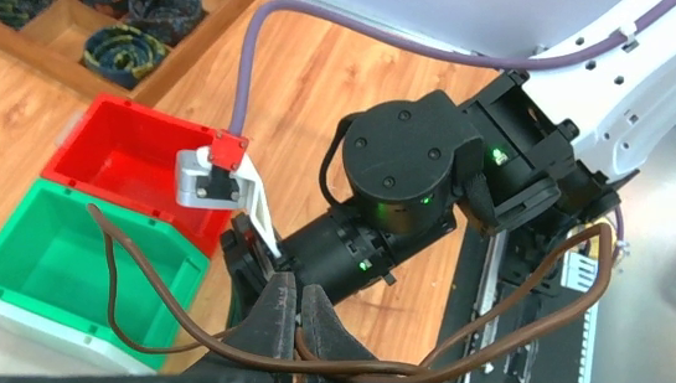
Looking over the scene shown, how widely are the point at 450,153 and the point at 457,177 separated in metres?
0.036

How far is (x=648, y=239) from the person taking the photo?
27.11 inches

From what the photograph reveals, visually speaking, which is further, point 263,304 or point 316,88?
point 316,88

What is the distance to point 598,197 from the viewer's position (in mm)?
547

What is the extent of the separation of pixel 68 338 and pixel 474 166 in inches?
13.89

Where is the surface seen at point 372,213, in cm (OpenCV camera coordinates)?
(1.8, 1.2, 29.1)

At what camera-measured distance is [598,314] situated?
61.9cm

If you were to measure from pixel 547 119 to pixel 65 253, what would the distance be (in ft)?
1.556

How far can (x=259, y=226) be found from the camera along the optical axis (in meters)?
0.322

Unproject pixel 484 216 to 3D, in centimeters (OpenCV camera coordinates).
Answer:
(8.9, 1.6, 33.5)

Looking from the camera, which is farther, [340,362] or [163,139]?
[163,139]

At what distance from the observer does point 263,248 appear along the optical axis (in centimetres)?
32.2

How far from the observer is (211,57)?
0.724m

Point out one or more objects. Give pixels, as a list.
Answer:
- single brown strand (168,299)

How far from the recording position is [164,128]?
22.43 inches

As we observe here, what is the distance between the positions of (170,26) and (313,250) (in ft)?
1.441

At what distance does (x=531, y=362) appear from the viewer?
1.871 ft

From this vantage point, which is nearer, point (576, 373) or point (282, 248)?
point (282, 248)
